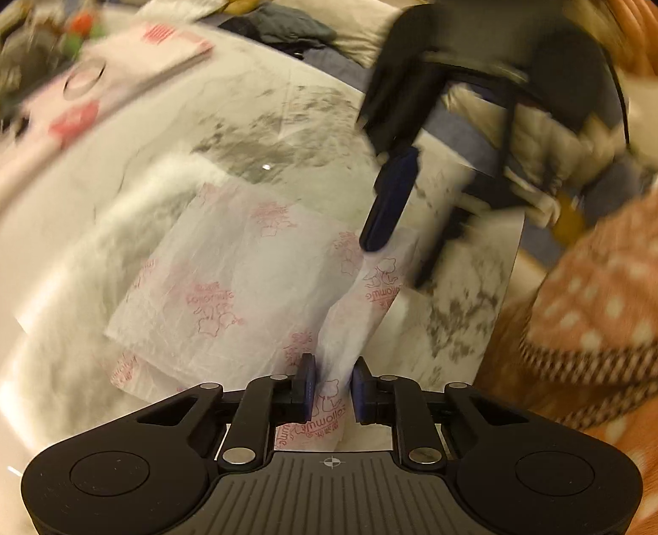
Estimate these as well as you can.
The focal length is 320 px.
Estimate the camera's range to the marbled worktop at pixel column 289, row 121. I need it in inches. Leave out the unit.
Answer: 10.3
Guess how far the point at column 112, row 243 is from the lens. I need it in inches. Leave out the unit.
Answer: 7.0
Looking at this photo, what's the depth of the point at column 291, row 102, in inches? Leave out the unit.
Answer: 10.8
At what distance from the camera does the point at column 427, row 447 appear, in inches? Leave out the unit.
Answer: 2.3
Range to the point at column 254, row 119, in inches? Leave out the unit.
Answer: 10.0
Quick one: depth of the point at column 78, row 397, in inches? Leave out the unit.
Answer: 5.2
